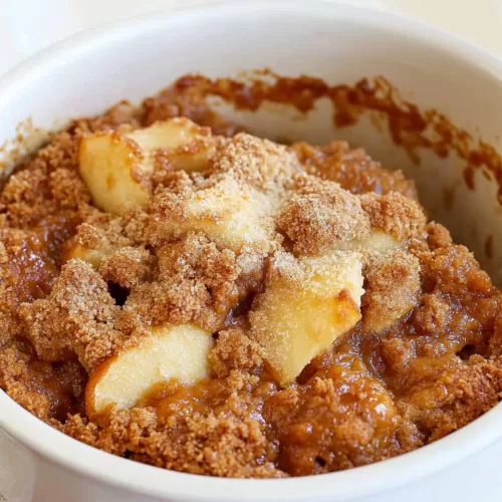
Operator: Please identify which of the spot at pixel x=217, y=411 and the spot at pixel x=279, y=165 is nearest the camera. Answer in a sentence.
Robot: In the comparison between the spot at pixel x=217, y=411 and the spot at pixel x=279, y=165, the closer to the camera is the spot at pixel x=217, y=411.
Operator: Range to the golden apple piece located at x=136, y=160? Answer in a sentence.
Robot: Judging by eye, the golden apple piece located at x=136, y=160 is 0.292 m from the camera.
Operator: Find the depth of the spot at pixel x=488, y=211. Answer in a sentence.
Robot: Seen from the camera, the spot at pixel x=488, y=211 lies at a depth of 0.315 m.
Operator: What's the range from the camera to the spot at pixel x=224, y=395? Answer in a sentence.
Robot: From where the picture was taken, the spot at pixel x=224, y=395 is about 0.253 m away.
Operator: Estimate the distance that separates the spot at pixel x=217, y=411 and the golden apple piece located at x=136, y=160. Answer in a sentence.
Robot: As the crow flies, the spot at pixel x=217, y=411 to the golden apple piece located at x=136, y=160 is 0.081 m.
